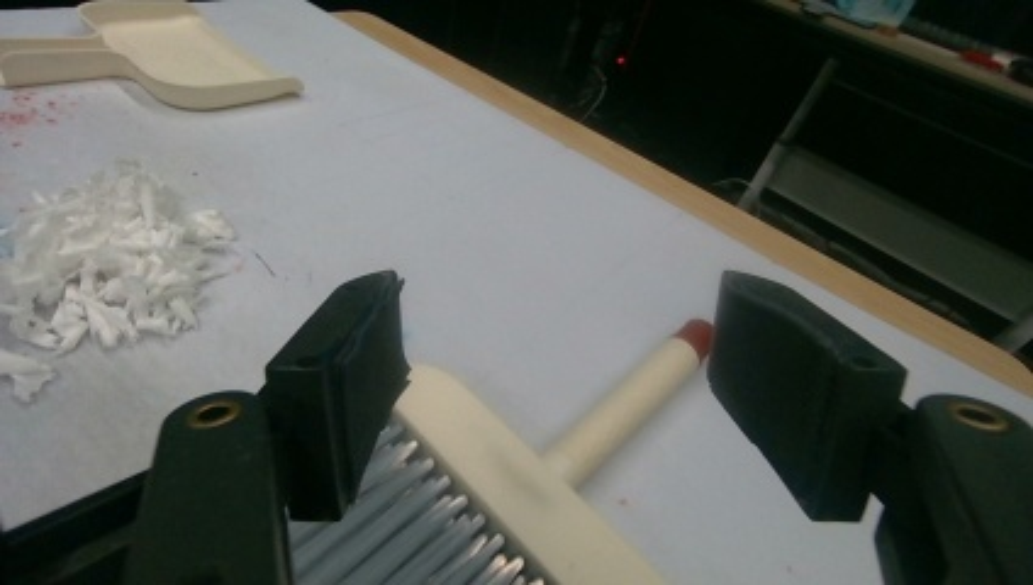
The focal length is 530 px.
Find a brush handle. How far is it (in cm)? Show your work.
Position in the image: (576, 457)
Endpoints: (619, 385), (649, 417)
Apparent size = √((649 - 619)² + (417 - 385)²) = 44 px
Real size ≈ 2.1 cm
Depth = focal length · real size / apparent size = 530 · 2.1 / 44 = 25.3 cm
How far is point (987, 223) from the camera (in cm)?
127.4
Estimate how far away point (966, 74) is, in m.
0.889
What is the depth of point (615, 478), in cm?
23.6
